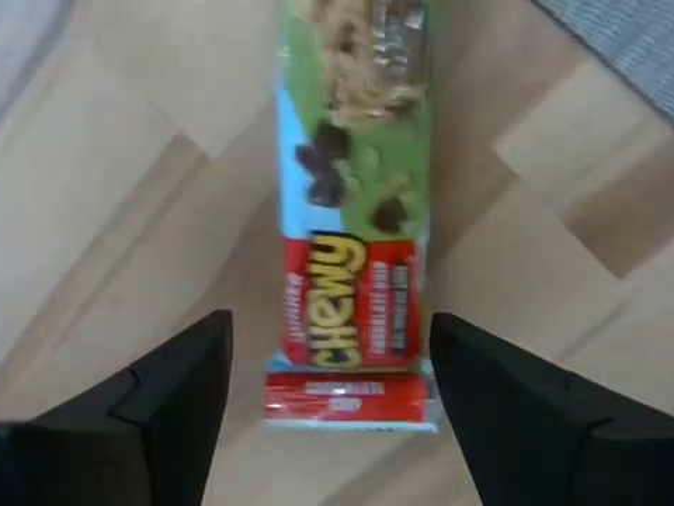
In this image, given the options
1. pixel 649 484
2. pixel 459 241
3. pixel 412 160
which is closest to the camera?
pixel 649 484

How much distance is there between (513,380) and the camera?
0.076 m

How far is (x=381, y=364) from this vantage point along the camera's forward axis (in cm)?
10.2

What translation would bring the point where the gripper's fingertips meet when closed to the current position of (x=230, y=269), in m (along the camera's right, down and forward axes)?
(-0.028, -0.016, 0.005)

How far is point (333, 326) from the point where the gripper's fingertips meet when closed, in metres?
0.012

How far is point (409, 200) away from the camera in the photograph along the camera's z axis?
0.092 m

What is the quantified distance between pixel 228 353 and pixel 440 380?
0.047m

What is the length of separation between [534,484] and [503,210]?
0.059 m

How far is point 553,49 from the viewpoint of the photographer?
0.099 meters

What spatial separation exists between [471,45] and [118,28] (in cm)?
7.9

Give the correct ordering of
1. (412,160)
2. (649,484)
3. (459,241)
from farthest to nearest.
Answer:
1. (459,241)
2. (412,160)
3. (649,484)

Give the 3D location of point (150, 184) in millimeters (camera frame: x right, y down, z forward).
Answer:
(-47, -17, 111)

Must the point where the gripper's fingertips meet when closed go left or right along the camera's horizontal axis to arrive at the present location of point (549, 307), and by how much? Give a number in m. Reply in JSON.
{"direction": "right", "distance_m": 0.050}

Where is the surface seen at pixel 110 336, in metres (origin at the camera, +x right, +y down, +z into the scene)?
(-0.064, 0.024, 0.122)

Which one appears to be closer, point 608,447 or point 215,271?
point 608,447

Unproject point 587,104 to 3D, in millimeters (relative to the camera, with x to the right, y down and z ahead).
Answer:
(53, -32, 101)

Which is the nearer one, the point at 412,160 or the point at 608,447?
the point at 608,447

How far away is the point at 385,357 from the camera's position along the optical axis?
101mm

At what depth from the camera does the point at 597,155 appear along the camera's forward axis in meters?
0.104

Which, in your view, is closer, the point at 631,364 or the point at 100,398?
the point at 100,398

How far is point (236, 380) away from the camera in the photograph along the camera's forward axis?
12.4 cm

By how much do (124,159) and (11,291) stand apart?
2.09 inches

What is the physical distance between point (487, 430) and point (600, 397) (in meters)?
0.021

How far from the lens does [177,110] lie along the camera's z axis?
0.106 meters

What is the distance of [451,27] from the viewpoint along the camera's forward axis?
0.323 feet

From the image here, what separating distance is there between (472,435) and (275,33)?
0.093 metres

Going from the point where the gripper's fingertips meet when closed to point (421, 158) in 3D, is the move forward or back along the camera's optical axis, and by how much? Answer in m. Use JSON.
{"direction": "back", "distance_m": 0.019}
